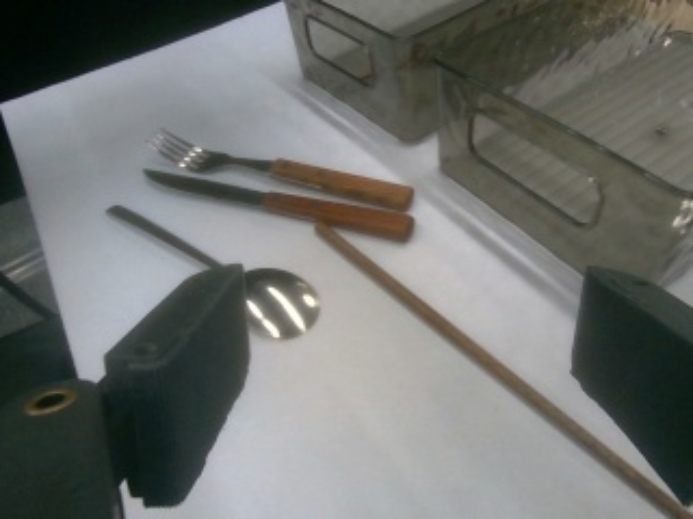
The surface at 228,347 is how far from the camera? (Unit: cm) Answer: 8.6 cm
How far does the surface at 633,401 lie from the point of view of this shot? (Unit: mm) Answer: 80 mm
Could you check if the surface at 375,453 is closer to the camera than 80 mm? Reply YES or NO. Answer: NO
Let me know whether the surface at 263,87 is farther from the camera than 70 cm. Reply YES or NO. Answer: NO
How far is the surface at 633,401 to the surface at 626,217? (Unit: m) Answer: 0.138 m
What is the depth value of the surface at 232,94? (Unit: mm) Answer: 407 mm
